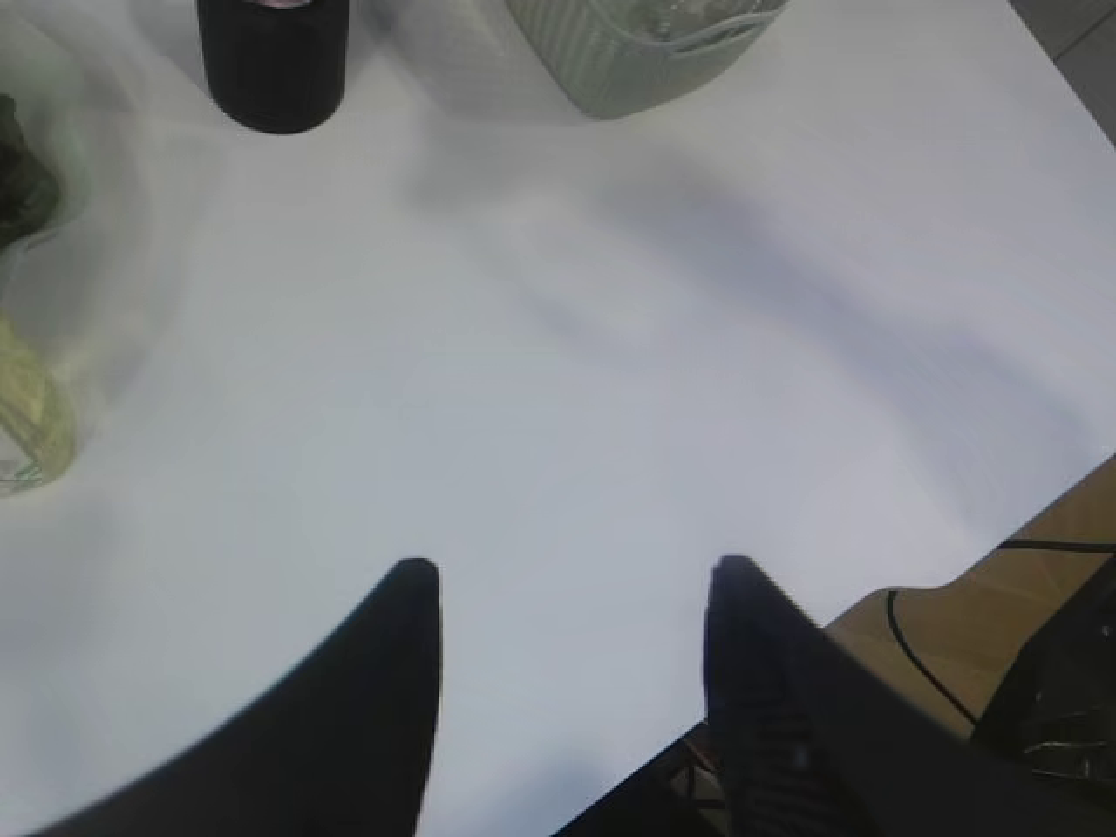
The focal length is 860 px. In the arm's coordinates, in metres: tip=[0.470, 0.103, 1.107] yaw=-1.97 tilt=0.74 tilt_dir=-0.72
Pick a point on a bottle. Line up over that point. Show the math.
Bottle: pixel (272, 53)
Where the gripper would land: (374, 663)
Error right in the picture ≈ -0.081 m
Error up in the picture ≈ 0.302 m
Picture right, in the arm's axes = (cos(yaw), sin(yaw)) = (cos(-1.97), sin(-1.97)) = (-0.389, -0.921)
Picture up, in the arm's axes = (-sin(yaw), cos(yaw)) = (0.921, -0.389)
Move = error right × picture right + error up × picture up = -0.081 × (-0.389, -0.921) + 0.302 × (0.921, -0.389) = (0.310, -0.043) m
New position = tip + move = (0.470, 0.103) + (0.310, -0.043) = (0.780, 0.060) m
Distance to move = √(0.310² + (-0.043)²) = 0.313 m
Lined up before moving (within 0.02 m)? 0.313 ≥ 0.02, so no
